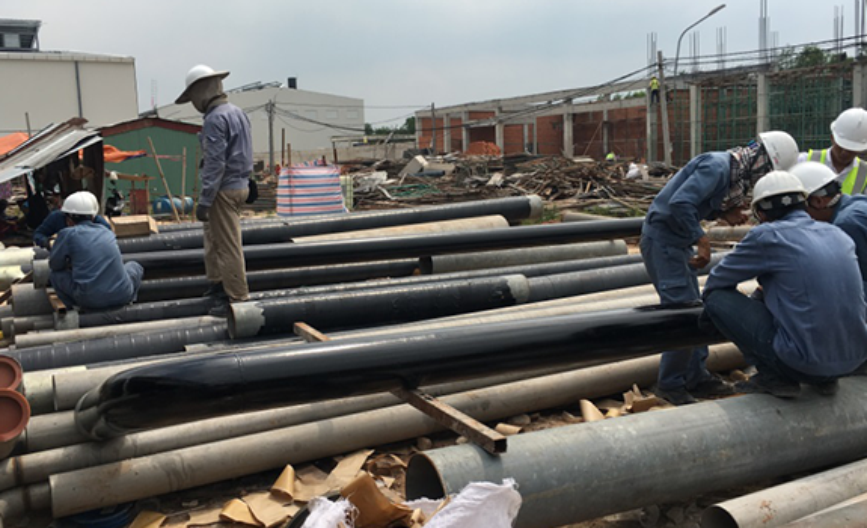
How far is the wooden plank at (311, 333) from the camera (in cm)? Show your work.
Edges: (295, 322), (326, 341)
Real size ~ 22.0 cm
Size in the image = sqrt((326 - 295)**2 + (341 - 322)**2) = 36 px
Focal length ~ 740 px
Distance = focal length * real size / size in the image = 740 * 22.0 / 36 = 452.2 cm
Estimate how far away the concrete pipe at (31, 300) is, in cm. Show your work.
Edges: (9, 300), (50, 300)
Real size ~ 33.3 cm
Size in the image = 50 - 9 = 41 px
Distance = focal length * real size / size in the image = 740 * 33.3 / 41 = 601.0 cm
